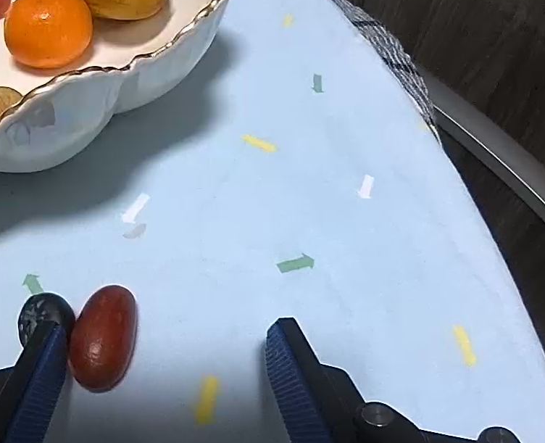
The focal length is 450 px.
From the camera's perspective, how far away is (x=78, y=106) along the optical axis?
0.112 metres

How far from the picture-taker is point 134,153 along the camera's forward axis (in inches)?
7.10

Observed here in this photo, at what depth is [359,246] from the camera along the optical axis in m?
0.172

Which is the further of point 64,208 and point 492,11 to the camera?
point 492,11

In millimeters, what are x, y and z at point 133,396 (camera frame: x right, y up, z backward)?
(-40, -53, -123)

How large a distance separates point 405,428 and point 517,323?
4.42 inches

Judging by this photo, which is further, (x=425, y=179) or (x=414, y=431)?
(x=425, y=179)

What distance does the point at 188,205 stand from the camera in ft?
0.557

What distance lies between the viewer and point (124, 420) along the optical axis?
0.388ft

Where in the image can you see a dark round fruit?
(43, 317)

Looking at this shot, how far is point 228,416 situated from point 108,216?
0.086 m

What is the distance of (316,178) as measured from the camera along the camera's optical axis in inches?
7.43

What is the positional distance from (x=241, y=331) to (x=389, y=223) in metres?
0.077

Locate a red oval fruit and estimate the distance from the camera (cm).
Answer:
(103, 337), 11.9 cm

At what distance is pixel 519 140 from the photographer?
1.072ft

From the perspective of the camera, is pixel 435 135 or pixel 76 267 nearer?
pixel 76 267

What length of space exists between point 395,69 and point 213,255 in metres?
0.182

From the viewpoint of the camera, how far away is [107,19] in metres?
0.213

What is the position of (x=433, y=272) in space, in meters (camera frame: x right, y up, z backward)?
(0.065, -0.020, -0.170)
